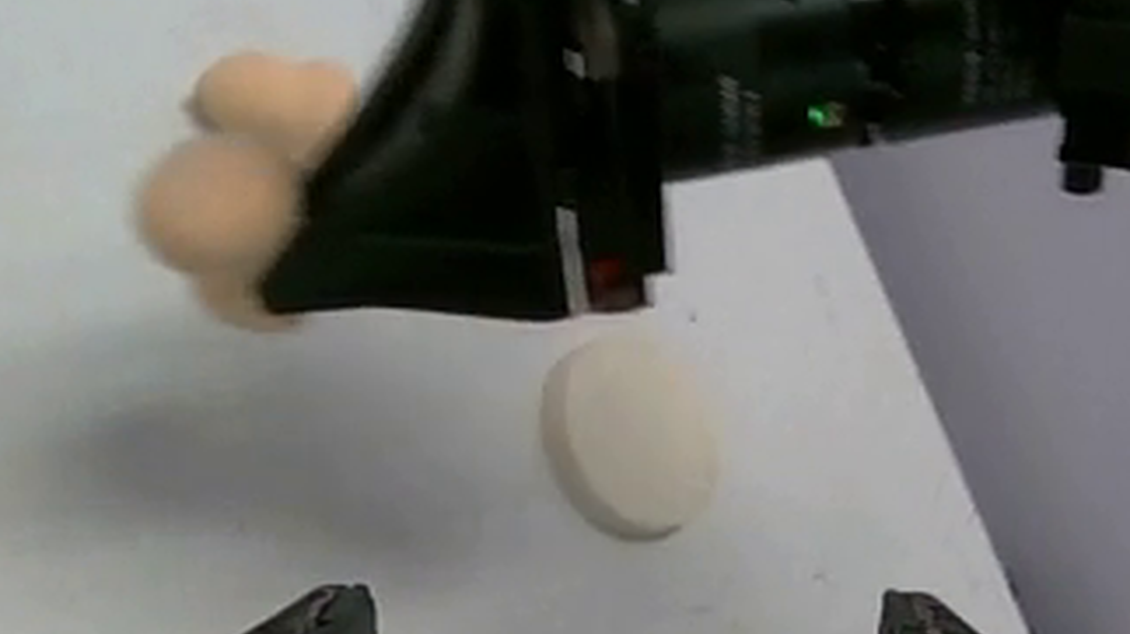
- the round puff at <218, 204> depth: 12.5 inches
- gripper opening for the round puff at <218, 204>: 1.5 inches
